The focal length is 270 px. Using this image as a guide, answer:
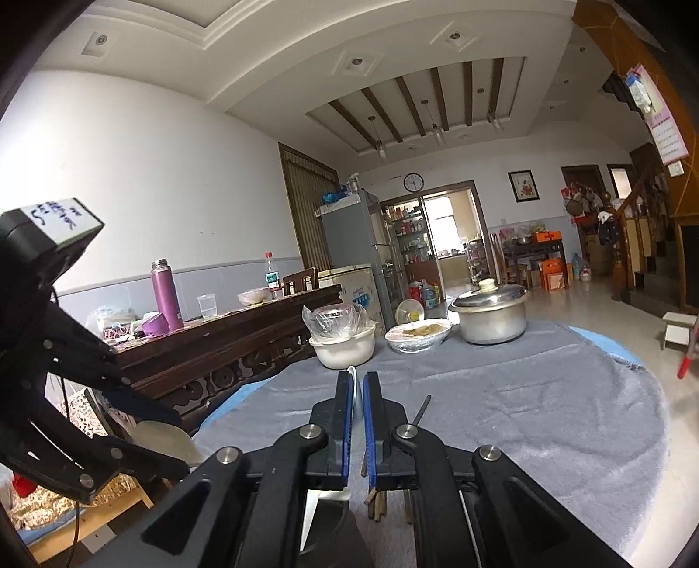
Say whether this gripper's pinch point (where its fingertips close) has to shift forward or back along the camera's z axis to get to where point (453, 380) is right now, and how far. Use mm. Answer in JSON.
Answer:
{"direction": "forward", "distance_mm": 327}

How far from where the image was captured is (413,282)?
4.53 metres

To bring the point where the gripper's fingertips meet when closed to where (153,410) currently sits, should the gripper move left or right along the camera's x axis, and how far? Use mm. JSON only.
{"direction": "left", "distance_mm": 132}

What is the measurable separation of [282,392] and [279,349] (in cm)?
23.8

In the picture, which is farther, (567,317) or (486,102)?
(486,102)

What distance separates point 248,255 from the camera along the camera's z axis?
6.917 ft

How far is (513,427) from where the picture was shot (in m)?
0.27

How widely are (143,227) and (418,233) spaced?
172.68 inches

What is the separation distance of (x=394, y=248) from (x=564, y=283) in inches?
109.79

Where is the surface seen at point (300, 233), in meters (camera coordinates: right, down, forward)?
(-0.601, -0.833, 2.899)

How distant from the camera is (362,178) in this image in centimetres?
472.0

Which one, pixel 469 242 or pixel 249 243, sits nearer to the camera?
pixel 249 243

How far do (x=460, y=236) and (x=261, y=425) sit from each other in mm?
4956

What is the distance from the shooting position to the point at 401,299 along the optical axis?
3.76 meters

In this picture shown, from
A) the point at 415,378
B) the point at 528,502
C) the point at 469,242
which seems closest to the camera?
the point at 528,502

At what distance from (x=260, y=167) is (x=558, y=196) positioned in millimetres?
4744

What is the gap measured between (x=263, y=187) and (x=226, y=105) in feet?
3.17

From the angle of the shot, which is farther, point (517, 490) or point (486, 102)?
point (486, 102)

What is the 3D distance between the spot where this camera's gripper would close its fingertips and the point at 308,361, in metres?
0.69

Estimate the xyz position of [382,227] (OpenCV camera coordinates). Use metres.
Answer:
(0.392, -1.145, 3.682)

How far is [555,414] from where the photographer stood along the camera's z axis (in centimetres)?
25.9

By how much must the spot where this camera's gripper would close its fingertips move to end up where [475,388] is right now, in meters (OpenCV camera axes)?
(0.203, 0.098, 0.278)

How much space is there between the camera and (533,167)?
3.51 metres

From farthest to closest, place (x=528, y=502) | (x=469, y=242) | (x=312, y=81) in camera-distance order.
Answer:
(x=469, y=242), (x=312, y=81), (x=528, y=502)

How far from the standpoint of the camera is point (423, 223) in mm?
4639

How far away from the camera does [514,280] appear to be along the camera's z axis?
3.86 m

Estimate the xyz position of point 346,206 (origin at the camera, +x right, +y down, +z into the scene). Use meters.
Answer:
(-0.100, -1.254, 3.149)
